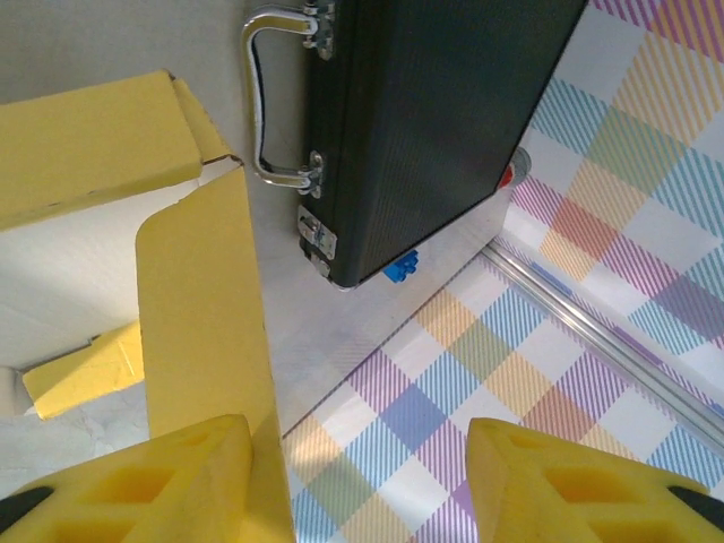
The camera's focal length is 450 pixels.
[request] Looking down the gripper's axis, how far ahead of the tips is the black case near (430, 125) (inches)?
[reply] 8.1 in.
[request] Which horizontal and vertical shift centers the end effector on the black case near (430, 125) (inches)?
[reply] Right: 1.7 in / up: 1.4 in.
